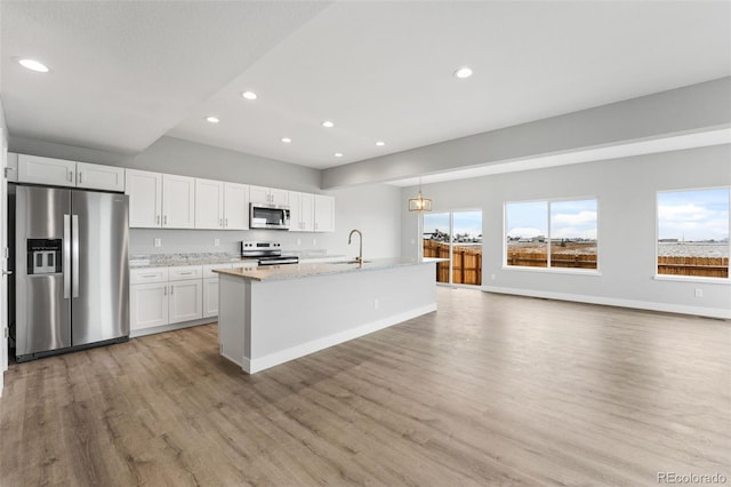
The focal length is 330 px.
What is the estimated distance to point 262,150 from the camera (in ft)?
18.0

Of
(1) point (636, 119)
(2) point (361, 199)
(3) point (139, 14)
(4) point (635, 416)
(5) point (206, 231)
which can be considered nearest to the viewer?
(3) point (139, 14)

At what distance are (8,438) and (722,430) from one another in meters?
4.49

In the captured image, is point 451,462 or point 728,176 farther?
point 728,176

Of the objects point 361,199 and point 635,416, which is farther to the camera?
point 361,199

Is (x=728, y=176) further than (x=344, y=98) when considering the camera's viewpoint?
Yes

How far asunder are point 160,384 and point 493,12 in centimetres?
378

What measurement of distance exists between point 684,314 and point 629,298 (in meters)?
0.74

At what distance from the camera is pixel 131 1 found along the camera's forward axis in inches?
63.9

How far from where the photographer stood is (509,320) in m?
4.93

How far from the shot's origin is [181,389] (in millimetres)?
2654

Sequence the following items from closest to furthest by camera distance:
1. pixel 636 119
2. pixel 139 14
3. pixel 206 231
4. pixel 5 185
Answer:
pixel 139 14 → pixel 5 185 → pixel 636 119 → pixel 206 231

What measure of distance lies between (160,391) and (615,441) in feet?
10.6

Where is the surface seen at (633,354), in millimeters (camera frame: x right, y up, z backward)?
(2833, -1178, -3451)

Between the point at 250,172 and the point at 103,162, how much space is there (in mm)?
2063

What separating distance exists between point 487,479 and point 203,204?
4.73 meters

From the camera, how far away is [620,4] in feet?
6.90

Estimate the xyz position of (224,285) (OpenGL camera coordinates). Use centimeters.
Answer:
(-144, -43, -333)

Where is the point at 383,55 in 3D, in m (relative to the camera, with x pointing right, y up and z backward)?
(0.14, 1.54, -2.67)

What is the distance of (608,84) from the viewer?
10.3 feet

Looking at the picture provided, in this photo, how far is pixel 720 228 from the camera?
5.38 m

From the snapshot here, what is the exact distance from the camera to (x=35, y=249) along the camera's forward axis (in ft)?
10.9

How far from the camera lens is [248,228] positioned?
539 centimetres
